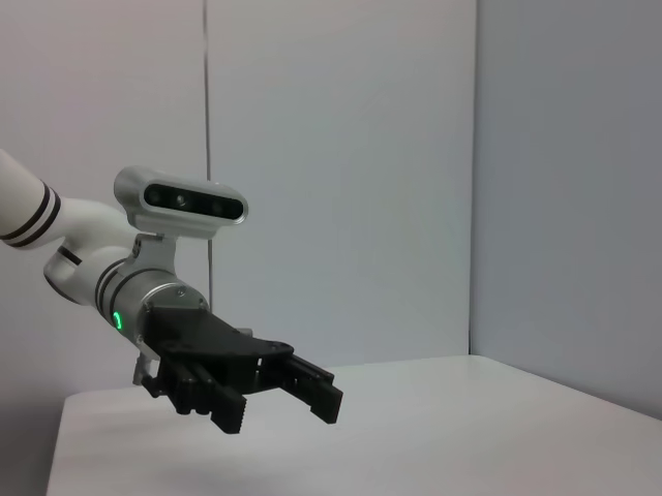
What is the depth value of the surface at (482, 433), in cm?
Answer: 58.9 cm
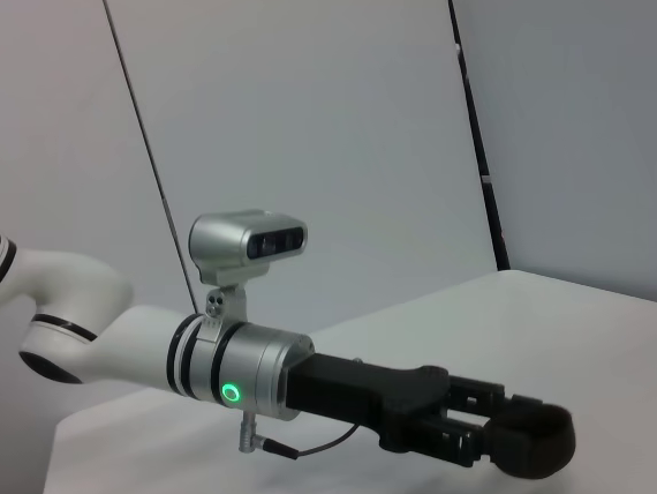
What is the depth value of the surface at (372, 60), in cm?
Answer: 85.1 cm
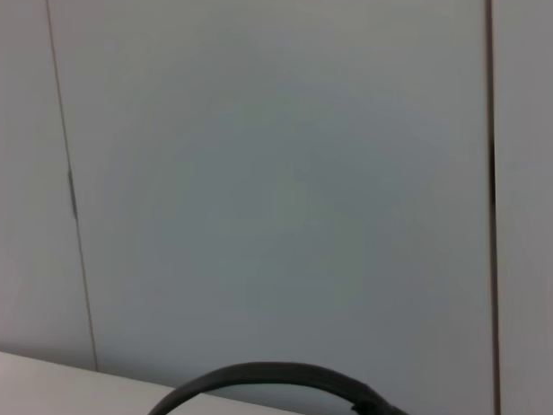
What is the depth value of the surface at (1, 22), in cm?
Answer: 50.1 cm
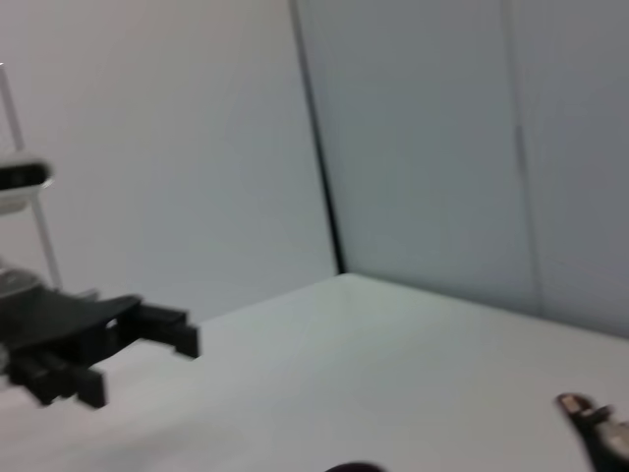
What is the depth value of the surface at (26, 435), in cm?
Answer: 58.6 cm
